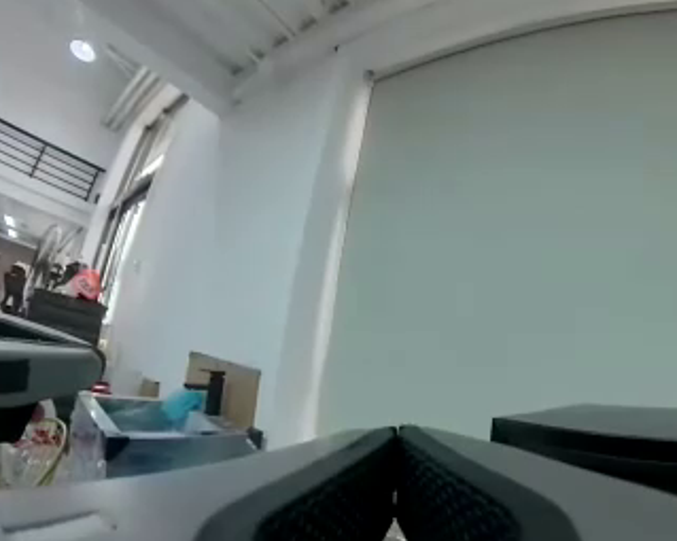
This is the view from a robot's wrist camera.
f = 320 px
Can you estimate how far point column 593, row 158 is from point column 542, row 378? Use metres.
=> 0.74 m
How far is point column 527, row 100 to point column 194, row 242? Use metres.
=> 1.83 m
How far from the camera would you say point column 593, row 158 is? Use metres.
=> 0.81 m
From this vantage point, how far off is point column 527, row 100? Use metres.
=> 1.02 m
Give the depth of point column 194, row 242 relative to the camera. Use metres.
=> 1.84 m
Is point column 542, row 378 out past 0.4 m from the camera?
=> yes
